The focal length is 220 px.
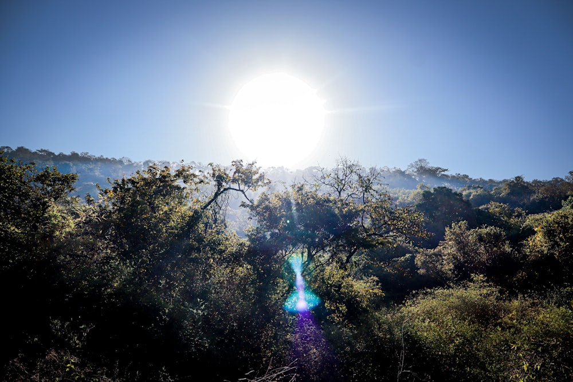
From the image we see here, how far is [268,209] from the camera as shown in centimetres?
1021

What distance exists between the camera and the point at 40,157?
7906 cm

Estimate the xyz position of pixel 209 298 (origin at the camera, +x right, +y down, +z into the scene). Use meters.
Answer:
(-3.10, 4.34, 8.73)

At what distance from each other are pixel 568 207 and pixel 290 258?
22.7 meters

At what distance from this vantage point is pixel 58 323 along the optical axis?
5.66 meters

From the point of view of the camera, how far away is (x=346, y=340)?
8625 millimetres

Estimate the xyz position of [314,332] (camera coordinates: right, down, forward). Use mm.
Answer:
(1248, 6226, 9531)

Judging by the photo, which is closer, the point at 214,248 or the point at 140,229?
the point at 140,229

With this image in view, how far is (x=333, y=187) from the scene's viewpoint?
39.4 ft

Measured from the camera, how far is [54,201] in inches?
348

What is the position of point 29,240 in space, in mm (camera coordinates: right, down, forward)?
(-8502, 1630, 7168)

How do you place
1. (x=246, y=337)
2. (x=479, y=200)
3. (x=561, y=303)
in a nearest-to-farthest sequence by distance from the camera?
(x=246, y=337) → (x=561, y=303) → (x=479, y=200)

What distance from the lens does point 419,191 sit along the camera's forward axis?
48594mm

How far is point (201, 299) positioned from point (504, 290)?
1676 centimetres

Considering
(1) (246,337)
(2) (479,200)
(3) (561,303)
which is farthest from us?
(2) (479,200)

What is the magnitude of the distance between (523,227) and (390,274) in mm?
12862

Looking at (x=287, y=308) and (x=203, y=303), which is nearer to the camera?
(x=203, y=303)

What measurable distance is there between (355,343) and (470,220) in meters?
26.6

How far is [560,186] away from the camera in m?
34.1

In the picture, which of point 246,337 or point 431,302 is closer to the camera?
point 246,337

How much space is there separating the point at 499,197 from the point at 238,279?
2190 inches

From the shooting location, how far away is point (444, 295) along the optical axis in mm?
12945

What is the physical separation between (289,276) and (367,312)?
5392mm
